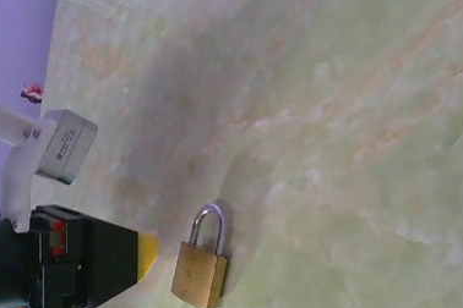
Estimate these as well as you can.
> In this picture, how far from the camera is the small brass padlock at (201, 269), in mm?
approx. 334 mm
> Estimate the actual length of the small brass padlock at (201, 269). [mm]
approx. 75 mm
